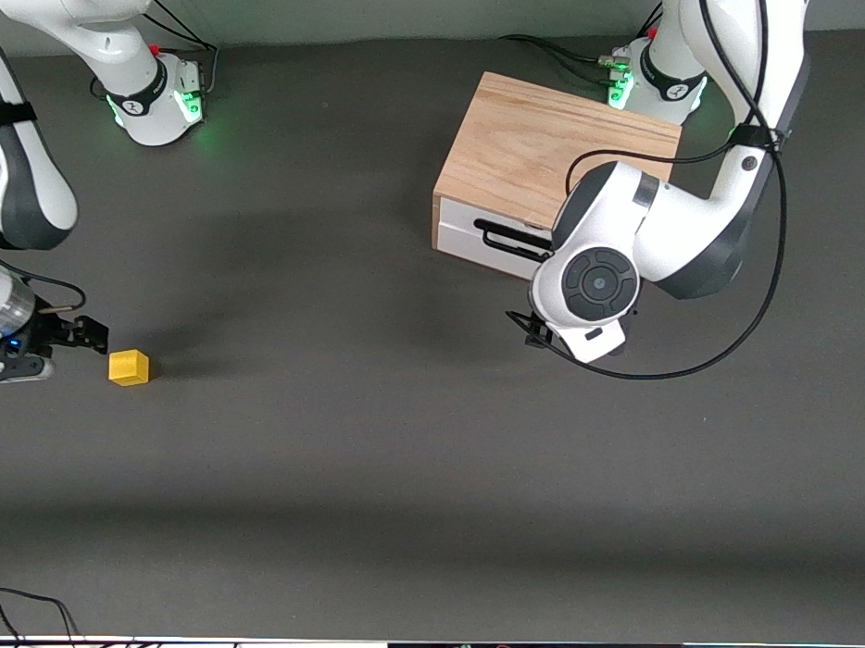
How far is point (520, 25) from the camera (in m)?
1.318
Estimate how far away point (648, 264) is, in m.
0.599
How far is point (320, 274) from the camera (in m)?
1.149
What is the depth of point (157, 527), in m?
0.997
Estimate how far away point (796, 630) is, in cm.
90.5
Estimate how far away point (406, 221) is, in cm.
118.0
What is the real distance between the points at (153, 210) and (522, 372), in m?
0.791
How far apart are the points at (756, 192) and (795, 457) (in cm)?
63.1
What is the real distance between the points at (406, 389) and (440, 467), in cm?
14.6
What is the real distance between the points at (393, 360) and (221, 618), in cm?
49.8
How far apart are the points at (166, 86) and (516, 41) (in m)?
0.743
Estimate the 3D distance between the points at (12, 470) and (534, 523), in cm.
88.8
